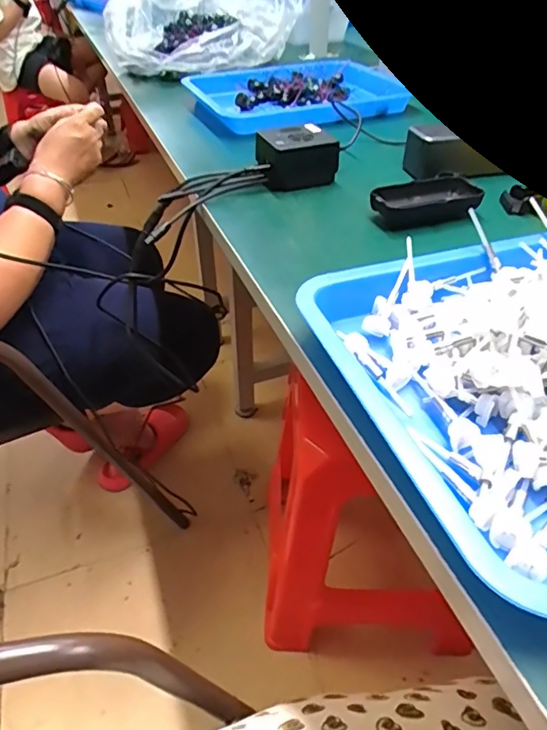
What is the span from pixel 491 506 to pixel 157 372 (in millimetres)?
632

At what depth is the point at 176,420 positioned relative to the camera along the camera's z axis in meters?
1.30

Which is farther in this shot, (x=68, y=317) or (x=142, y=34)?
(x=142, y=34)

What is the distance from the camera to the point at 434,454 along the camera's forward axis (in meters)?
0.29

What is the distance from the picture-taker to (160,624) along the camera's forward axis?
95.2cm

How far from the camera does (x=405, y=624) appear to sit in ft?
2.63

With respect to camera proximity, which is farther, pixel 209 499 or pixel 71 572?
pixel 209 499

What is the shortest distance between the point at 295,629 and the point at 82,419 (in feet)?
1.62

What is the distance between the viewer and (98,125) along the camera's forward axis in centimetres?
74.1

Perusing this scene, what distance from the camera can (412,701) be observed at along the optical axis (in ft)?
1.40

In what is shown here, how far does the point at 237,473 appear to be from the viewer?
3.923 feet

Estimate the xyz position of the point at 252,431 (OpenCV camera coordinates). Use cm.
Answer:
(-5.1, 16.4, 126.7)

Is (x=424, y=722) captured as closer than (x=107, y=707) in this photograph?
Yes

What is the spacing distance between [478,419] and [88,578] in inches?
37.29

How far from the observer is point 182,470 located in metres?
1.22

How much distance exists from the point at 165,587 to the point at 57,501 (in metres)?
0.35

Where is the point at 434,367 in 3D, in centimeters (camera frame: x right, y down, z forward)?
(10.3, 0.2, 33.5)

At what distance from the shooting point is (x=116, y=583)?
1.01 meters

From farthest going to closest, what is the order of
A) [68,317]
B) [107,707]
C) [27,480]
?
[27,480] → [107,707] → [68,317]

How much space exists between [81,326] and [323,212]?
1.338 feet

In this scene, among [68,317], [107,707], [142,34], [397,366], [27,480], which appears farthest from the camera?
[27,480]

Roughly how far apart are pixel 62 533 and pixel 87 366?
537mm

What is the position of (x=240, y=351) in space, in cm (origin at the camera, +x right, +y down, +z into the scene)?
(-8.1, -3.4, 124.5)
